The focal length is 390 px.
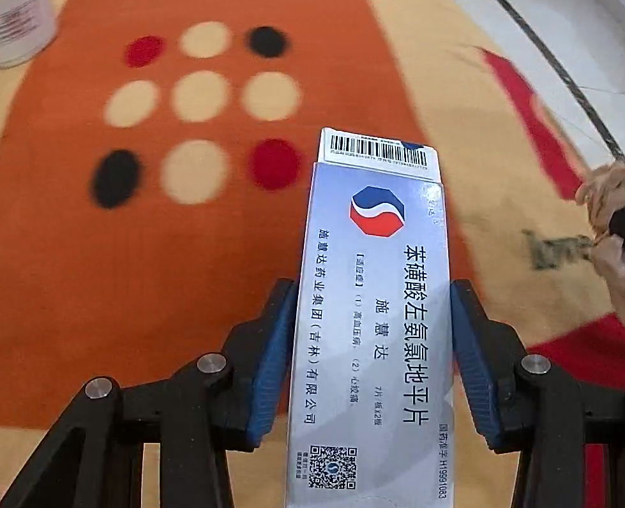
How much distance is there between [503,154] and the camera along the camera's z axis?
220 mm

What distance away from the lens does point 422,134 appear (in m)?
0.215

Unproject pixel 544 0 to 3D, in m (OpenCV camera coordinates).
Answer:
(1.226, -1.350, 1.519)

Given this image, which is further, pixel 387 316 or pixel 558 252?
pixel 558 252

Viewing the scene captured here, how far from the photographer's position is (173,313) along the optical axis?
6.02 inches

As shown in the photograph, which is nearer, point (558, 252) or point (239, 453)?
point (239, 453)

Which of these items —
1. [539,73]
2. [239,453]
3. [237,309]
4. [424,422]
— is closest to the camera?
[424,422]

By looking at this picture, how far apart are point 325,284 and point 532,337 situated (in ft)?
0.414

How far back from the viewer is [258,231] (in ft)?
0.569

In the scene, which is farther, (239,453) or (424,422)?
(239,453)

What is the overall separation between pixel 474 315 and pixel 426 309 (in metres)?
0.017

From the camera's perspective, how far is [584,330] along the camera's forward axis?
0.175 meters

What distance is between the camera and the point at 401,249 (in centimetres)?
11.4

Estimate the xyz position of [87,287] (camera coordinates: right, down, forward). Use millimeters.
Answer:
(-98, 18, 151)

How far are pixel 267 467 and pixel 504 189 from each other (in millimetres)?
191

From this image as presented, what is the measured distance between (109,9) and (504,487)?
38.5 cm

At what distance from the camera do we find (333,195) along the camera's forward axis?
0.119m

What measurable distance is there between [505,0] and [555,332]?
6.134 ft

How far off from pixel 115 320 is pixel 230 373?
0.306 ft

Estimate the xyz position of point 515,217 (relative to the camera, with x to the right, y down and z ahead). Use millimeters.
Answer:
(113, -18, 200)

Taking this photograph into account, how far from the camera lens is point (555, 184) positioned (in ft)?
0.718

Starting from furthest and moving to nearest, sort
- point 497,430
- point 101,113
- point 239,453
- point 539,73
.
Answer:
point 539,73 → point 101,113 → point 239,453 → point 497,430

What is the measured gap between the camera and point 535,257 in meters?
0.191
